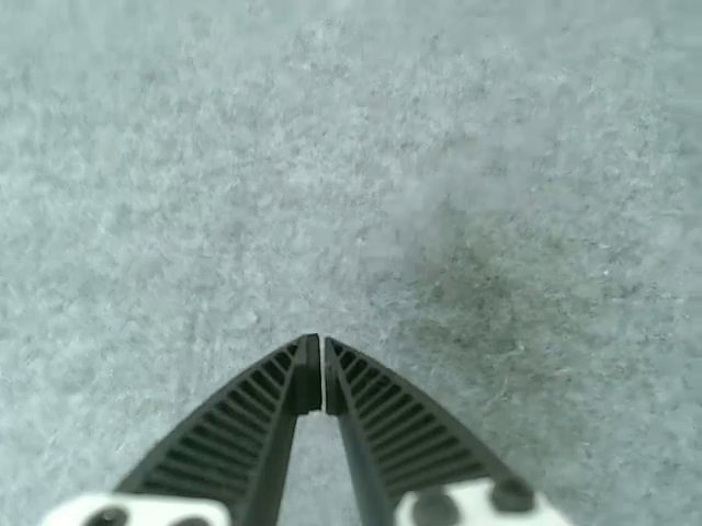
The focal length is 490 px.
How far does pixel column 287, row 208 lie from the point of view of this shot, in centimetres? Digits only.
31.2
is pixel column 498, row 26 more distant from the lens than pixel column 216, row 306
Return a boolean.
True
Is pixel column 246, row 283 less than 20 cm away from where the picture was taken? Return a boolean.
False
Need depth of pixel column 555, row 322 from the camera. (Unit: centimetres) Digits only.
29.8
